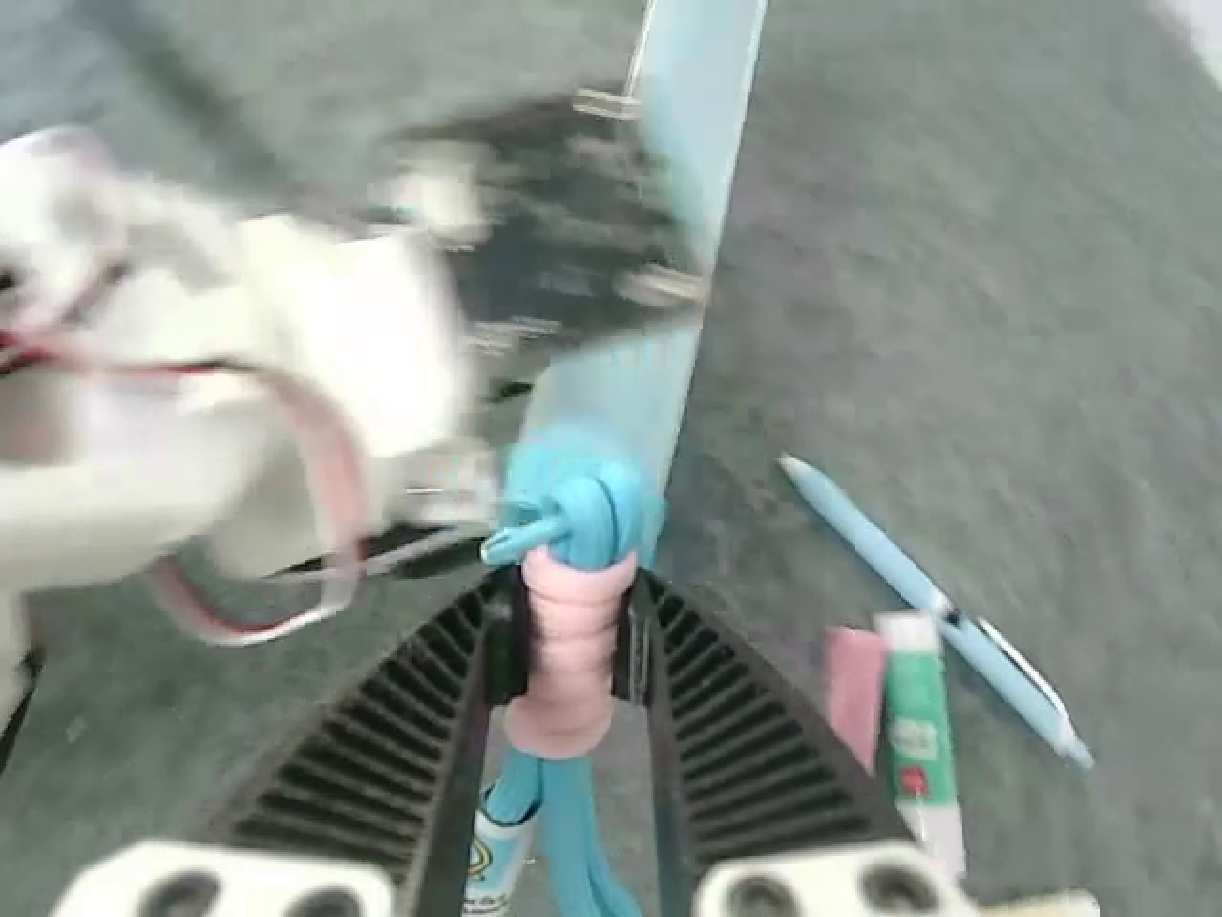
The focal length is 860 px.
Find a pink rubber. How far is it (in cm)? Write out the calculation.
Location: (854, 696)
Endpoints: (825, 699), (881, 699)
Apparent span = 881 - 825 = 56 px
Physical span ~ 1.8 cm
Depth = focal length * physical span / apparent span = 860 * 1.8 / 56 = 27.6 cm
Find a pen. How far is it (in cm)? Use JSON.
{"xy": [938, 593], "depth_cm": 29.9}
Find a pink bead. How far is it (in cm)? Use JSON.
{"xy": [569, 660], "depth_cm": 12.7}
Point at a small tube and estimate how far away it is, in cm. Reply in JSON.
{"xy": [919, 736], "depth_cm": 27.8}
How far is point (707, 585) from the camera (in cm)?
29.2
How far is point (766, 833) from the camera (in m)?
0.083
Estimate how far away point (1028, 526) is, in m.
0.319
